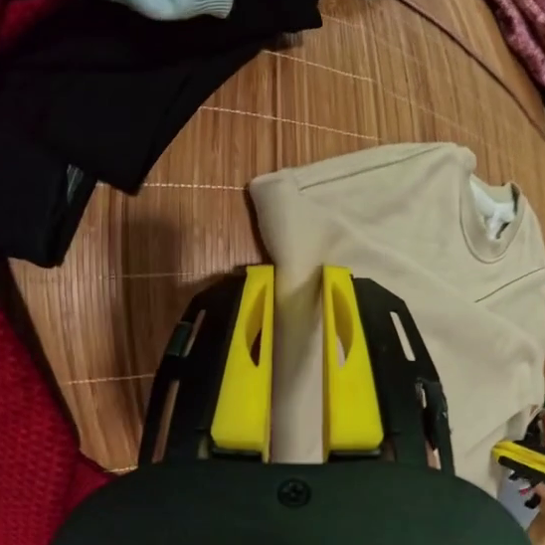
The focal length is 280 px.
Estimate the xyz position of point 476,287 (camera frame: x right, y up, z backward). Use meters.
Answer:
(0.296, -0.022, -0.340)

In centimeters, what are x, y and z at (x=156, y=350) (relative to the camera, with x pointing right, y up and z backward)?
(-8.6, -5.7, -19.4)

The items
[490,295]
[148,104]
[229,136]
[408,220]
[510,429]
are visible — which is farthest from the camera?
[510,429]

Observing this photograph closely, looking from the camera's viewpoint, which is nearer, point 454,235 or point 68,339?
point 68,339

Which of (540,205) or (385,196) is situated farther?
(540,205)

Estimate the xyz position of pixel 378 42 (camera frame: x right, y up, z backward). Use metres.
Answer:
(0.130, 0.295, -0.270)

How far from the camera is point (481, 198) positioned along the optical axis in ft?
1.070

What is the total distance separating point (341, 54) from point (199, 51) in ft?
0.563

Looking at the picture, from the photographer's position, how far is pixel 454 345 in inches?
11.25

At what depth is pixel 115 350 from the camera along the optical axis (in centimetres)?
18.5

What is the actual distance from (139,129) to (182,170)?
0.149ft

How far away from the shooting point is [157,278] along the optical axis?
197 millimetres

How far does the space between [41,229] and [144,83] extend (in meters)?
0.119

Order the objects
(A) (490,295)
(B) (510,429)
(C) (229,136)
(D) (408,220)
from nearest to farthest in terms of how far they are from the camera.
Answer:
(C) (229,136)
(D) (408,220)
(A) (490,295)
(B) (510,429)

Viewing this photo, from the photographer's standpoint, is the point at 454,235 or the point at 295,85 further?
the point at 454,235

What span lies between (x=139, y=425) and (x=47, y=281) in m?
0.123

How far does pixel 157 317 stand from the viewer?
197mm

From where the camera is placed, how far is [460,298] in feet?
0.926

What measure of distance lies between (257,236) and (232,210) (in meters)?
0.029

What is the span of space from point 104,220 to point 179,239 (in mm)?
57

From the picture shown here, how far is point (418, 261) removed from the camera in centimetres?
28.2

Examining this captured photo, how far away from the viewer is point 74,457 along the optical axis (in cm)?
15.4

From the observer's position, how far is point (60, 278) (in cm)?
16.8
